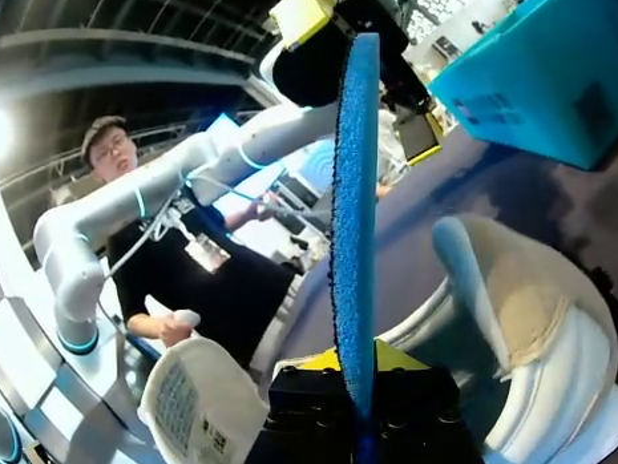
Give the depth of pixel column 273, row 253 relative to the camera. In m, please. A rough figure will do.

Looks like 4.1 m.

From the camera, how far is pixel column 312, row 154? In m, please. A rough figure will do.

It's about 3.3 m away.

Guess how far pixel column 247, row 35 is from the lens. In m, please. A rough figure will do.

Its depth is about 5.1 m.

Estimate the distance between the camera and pixel column 214, row 39. In m, please. A rough figure will do.

Maybe 4.7 m.

How far is pixel column 605, row 193 away from pixel column 312, row 154? In m, please. A rough figure will do.

I'd say 3.3 m.

Guess how far pixel column 534, row 216 is from the lens. In m, please. A rough figure will do.

Maybe 0.2 m.

Work out how far pixel column 580, row 269 is from the camera's viewpoint. In m, please. A rough figure will do.

Looks like 0.1 m.

